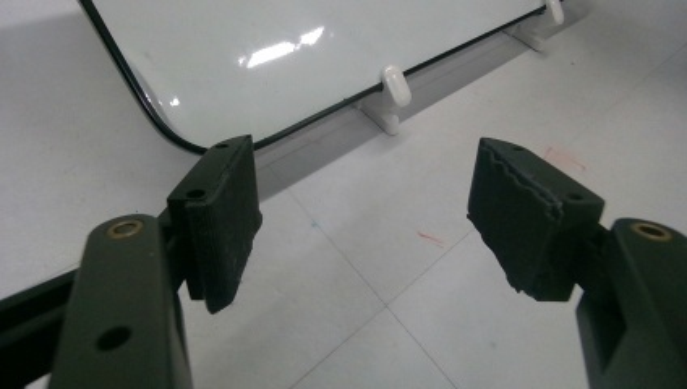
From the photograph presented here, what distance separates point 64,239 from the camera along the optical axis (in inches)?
5.86

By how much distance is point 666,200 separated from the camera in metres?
0.212

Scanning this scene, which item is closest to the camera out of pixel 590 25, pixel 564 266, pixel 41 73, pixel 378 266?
pixel 564 266

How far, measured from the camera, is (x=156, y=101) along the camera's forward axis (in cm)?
13.3

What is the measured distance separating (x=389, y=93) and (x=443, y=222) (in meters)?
0.073

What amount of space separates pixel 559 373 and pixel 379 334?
0.077 meters

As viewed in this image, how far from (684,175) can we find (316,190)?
0.787ft

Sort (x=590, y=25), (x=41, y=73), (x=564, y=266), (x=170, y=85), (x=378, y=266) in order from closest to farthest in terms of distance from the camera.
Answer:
(x=564, y=266), (x=170, y=85), (x=378, y=266), (x=41, y=73), (x=590, y=25)

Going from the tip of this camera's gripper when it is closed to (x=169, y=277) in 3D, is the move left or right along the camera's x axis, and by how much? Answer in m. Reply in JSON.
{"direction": "left", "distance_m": 0.037}

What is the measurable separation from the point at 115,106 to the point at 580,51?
0.350 metres

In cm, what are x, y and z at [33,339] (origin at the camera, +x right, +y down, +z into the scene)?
(-5.5, 2.6, 6.2)

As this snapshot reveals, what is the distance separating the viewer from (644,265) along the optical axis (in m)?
0.062

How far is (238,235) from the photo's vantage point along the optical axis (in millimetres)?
93

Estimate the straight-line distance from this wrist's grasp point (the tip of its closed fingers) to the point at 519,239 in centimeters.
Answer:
4.7

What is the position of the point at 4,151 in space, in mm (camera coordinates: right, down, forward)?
(-163, -21, 168)

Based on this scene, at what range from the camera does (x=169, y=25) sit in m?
0.134

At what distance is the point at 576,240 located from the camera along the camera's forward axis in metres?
0.078

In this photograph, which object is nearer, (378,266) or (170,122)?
(170,122)

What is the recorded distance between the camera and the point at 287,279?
153 mm

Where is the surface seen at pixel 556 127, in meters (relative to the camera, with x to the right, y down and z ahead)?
(0.143, -0.046, 0.235)

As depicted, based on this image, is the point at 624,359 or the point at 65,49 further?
the point at 65,49

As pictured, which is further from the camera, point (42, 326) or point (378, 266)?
point (378, 266)

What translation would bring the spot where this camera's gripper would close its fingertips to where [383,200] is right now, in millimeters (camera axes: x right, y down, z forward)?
(16, 7, 75)

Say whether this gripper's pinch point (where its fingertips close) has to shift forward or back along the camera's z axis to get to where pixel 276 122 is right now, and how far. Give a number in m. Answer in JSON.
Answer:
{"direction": "forward", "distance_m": 0.049}

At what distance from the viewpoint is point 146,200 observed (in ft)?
0.539

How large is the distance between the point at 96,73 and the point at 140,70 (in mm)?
105

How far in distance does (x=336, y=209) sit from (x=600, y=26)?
0.328 metres
